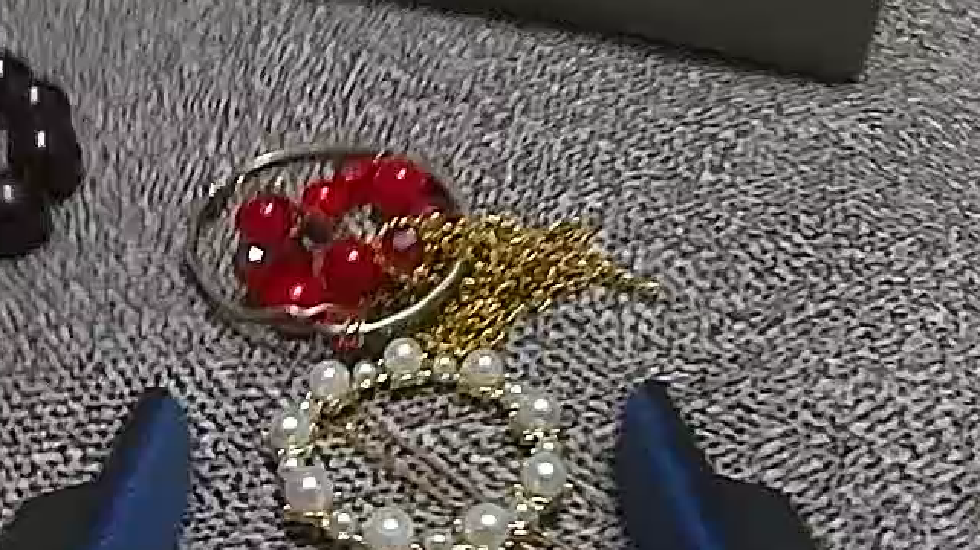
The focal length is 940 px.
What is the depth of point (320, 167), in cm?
17.1
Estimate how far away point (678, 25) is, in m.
0.186
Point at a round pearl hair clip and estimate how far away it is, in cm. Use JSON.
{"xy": [486, 524], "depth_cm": 11.3}
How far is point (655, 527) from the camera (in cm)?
9.8
